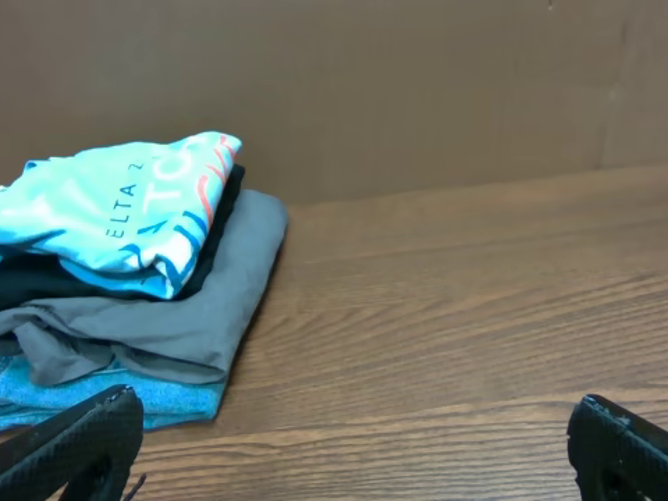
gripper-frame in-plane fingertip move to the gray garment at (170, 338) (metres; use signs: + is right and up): [-0.130, -0.119]
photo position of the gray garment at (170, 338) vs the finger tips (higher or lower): higher
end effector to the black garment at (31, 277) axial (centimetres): 20.7
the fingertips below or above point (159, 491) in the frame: above
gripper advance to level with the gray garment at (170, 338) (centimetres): 18.1
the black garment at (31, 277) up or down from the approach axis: down
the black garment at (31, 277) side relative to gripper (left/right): left
